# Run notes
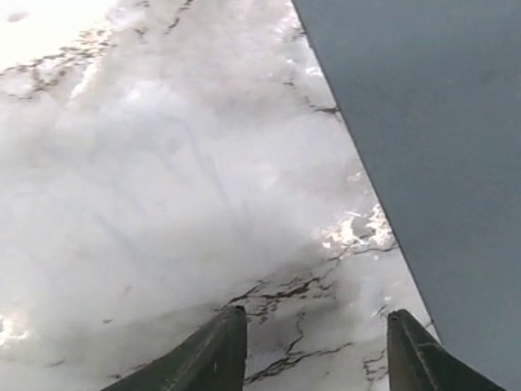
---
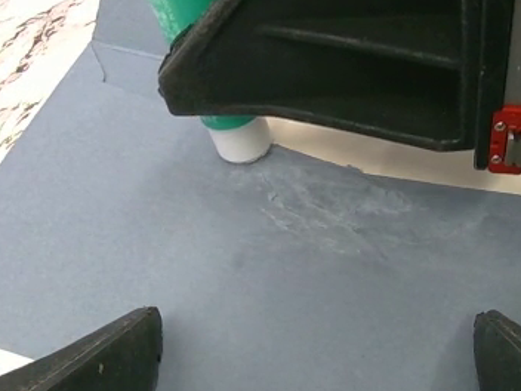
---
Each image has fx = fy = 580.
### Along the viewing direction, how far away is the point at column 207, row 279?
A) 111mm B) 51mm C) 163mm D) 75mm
C)

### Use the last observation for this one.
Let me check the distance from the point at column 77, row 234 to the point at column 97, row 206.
10mm.

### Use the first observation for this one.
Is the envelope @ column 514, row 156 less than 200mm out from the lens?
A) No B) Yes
B)

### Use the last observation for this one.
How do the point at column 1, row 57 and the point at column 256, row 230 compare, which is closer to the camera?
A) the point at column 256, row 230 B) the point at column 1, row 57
A)

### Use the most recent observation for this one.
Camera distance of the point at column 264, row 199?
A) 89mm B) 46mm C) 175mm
C)

